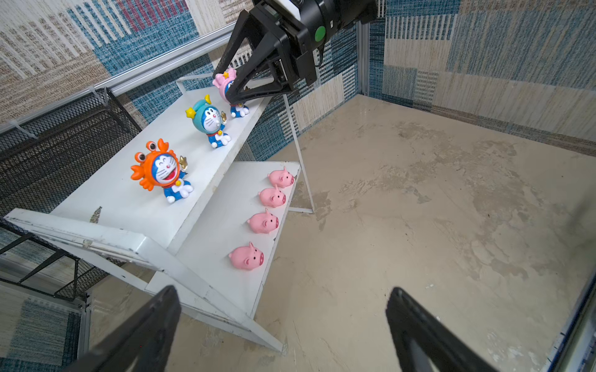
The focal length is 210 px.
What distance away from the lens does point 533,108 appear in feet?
1.778

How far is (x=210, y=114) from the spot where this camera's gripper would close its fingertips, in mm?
179

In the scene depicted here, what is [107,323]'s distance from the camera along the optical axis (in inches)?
19.93

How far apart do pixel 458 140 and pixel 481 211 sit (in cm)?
22.7

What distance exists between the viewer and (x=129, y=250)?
0.133 meters

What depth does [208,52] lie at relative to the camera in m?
0.535

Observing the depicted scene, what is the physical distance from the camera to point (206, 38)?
48.2 centimetres

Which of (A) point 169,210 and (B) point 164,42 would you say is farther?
(B) point 164,42

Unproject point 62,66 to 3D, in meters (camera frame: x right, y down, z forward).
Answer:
(-0.431, -0.204, 0.401)

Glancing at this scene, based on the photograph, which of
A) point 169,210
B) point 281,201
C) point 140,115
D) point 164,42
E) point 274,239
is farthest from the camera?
point 140,115

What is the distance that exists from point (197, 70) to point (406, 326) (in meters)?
0.626

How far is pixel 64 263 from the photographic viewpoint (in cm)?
53.4

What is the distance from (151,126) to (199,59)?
0.945ft

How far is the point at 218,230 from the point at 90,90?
0.357 m

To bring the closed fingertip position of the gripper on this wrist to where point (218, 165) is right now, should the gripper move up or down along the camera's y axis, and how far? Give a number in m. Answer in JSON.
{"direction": "up", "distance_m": 0.064}

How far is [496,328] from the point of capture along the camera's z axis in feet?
1.066

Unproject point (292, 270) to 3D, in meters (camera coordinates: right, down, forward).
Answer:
(0.014, 0.191, 0.468)

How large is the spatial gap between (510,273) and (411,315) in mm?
462

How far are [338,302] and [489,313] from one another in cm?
23.8

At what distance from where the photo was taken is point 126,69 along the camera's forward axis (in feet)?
1.505

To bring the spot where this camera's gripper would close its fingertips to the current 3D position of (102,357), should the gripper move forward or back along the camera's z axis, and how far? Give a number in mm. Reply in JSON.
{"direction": "back", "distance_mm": 35}

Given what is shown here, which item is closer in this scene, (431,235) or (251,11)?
(251,11)

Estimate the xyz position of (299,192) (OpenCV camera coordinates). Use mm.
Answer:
(39, 36, 615)

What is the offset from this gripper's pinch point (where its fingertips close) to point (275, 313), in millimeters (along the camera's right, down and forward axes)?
(-21, 202, 326)

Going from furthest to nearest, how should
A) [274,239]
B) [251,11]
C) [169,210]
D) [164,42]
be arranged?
1. [164,42]
2. [274,239]
3. [251,11]
4. [169,210]

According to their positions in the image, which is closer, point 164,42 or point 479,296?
point 479,296

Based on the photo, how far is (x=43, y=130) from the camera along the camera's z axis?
396mm
